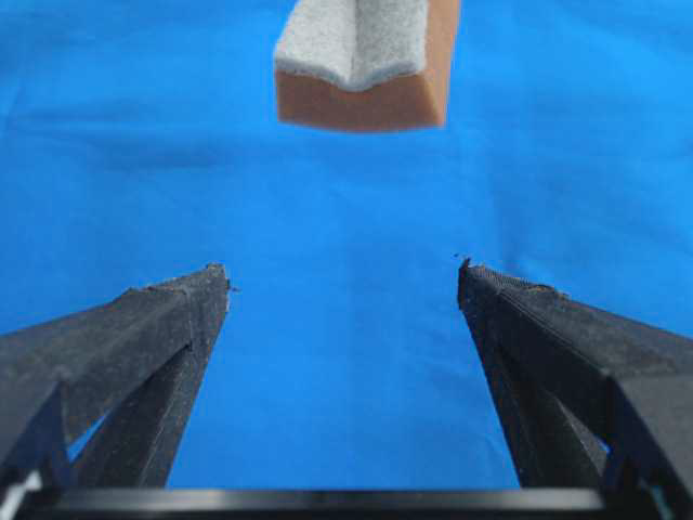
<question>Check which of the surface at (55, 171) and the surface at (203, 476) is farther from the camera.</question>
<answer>The surface at (55, 171).</answer>
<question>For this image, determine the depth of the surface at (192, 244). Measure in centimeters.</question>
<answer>About 35.1 cm.</answer>
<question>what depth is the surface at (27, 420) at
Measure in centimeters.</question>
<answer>About 8.9 cm.</answer>
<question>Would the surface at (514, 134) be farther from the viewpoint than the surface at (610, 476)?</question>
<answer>Yes.</answer>
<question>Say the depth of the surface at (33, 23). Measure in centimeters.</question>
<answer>About 41.8 cm.</answer>
